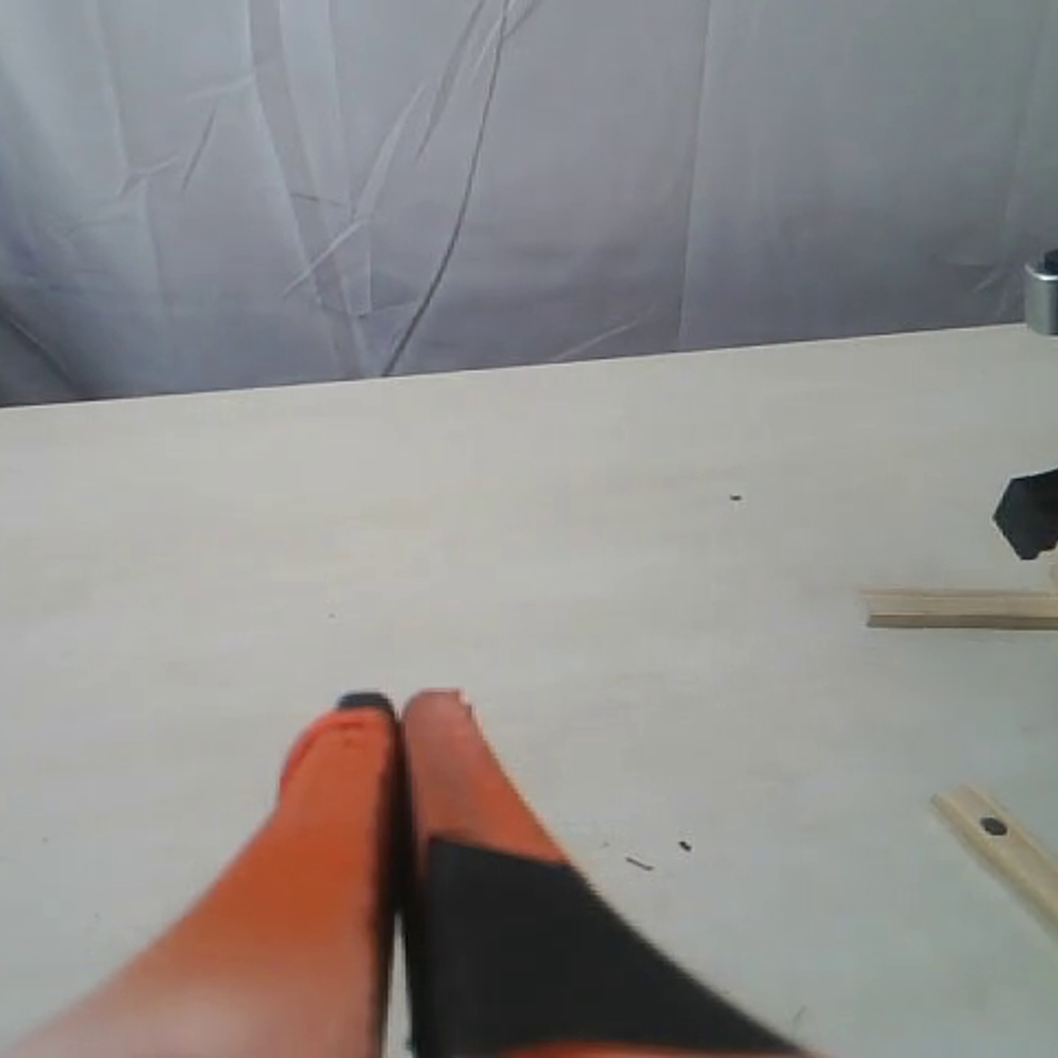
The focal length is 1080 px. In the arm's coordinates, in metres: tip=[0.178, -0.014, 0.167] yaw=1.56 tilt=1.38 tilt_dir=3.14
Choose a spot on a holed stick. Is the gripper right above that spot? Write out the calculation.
Holed stick: pixel (1023, 865)
Going straight down, the gripper lands: below the picture
Offset right in the picture ≈ 0.194 m
Offset up in the picture ≈ 0.145 m
Picture right, in the arm's axes = (cos(yaw), sin(yaw)) = (cos(1.56), sin(1.56)) = (0.011, 1.000)
Picture up, in the arm's axes = (-sin(yaw), cos(yaw)) = (-1.000, 0.011)
Move = offset right * picture right + offset up * picture up = 0.194 * (0.011, 1.000) + 0.145 * (-1.000, 0.011) = (-0.143, 0.196) m
Target = tip + move = (0.178, -0.014) + (-0.143, 0.196) = (0.035, 0.182) m
Distance to move = sqrt((-0.143)^2 + 0.196^2) = 0.243 m
Lined up (within 0.02 m)? 0.243 >= 0.02, so no
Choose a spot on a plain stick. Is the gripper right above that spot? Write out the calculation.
Plain stick: pixel (973, 607)
Going straight down, the gripper lands: below the picture
Offset right in the picture ≈ 0.239 m
Offset up in the picture ≈ 0.280 m
Picture right, in the arm's axes = (cos(yaw), sin(yaw)) = (cos(1.56), sin(1.56)) = (0.011, 1.000)
Picture up, in the arm's axes = (-sin(yaw), cos(yaw)) = (-1.000, 0.011)
Move = offset right * picture right + offset up * picture up = 0.239 * (0.011, 1.000) + 0.280 * (-1.000, 0.011) = (-0.277, 0.242) m
Target = tip + move = (0.178, -0.014) + (-0.277, 0.242) = (-0.099, 0.228) m
Distance to move = sqrt((-0.277)^2 + 0.242^2) = 0.368 m
Lined up (within 0.02 m)? 0.368 >= 0.02, so no
